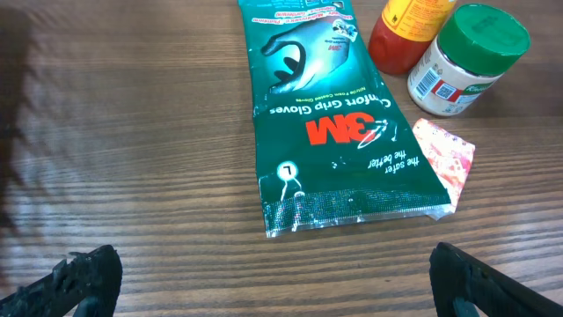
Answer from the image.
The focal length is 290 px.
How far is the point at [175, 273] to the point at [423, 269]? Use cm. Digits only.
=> 18.6
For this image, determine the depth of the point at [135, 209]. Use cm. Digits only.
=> 21.8
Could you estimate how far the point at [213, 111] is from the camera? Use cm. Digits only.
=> 26.8
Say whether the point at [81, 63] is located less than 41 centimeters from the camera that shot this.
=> yes
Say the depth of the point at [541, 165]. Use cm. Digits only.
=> 28.0
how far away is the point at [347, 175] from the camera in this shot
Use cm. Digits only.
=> 21.9
